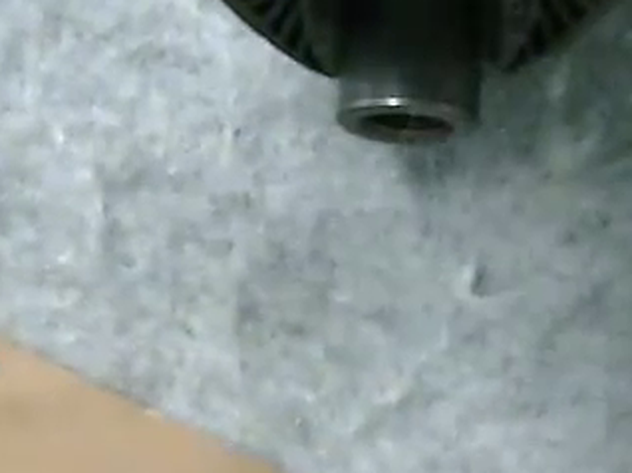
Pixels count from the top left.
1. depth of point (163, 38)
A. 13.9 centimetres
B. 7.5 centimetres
A
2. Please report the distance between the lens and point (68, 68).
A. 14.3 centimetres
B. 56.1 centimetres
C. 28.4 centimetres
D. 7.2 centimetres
A
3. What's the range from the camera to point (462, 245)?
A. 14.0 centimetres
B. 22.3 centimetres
A
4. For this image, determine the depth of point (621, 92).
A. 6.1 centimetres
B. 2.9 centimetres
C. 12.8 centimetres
C
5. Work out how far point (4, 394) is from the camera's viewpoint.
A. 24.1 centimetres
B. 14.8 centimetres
B
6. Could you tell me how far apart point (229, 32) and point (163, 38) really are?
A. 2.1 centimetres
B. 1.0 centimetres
B
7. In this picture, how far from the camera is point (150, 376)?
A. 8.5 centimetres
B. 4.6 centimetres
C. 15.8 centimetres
C
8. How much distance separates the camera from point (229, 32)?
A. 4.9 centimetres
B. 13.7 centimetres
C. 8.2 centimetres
B
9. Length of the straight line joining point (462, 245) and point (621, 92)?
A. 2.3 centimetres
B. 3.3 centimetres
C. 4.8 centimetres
B
